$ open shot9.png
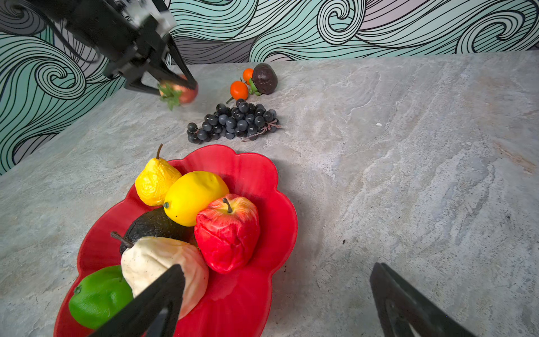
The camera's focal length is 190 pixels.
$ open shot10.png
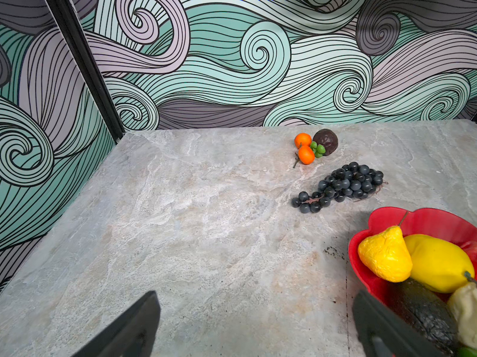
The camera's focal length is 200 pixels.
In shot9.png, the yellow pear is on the left.
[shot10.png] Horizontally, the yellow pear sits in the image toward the right.
